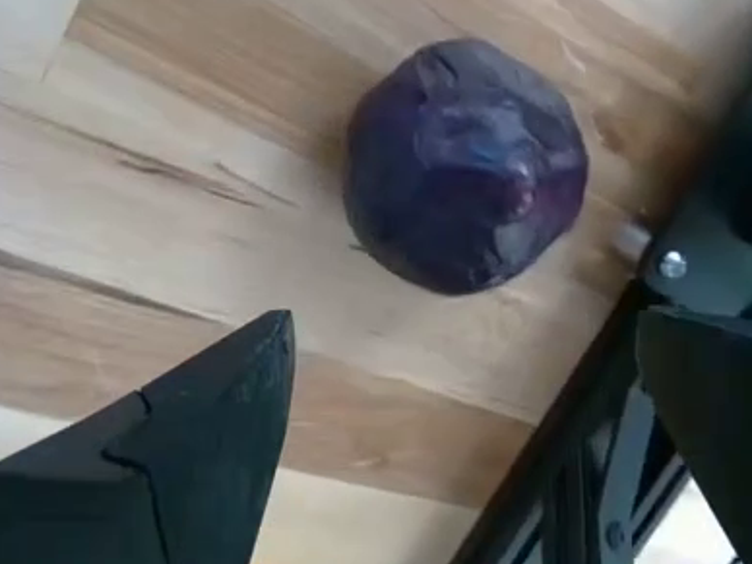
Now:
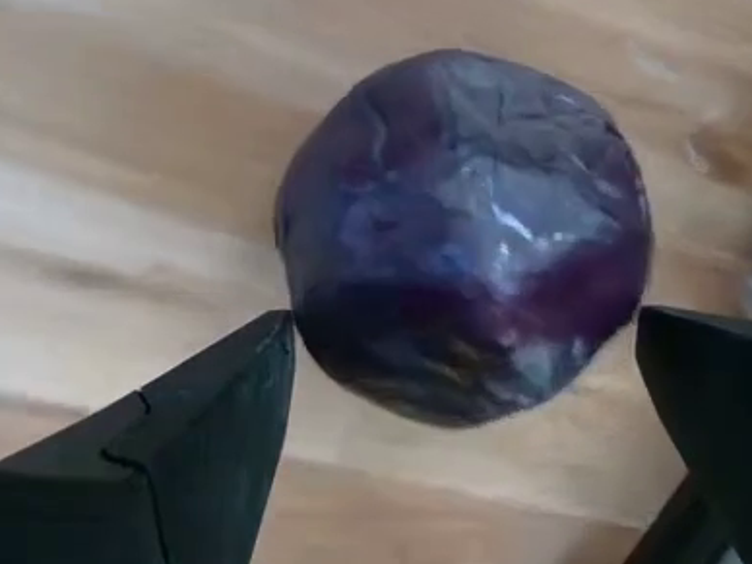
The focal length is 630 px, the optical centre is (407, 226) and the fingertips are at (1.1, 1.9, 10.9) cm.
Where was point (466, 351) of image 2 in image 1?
[483, 221]
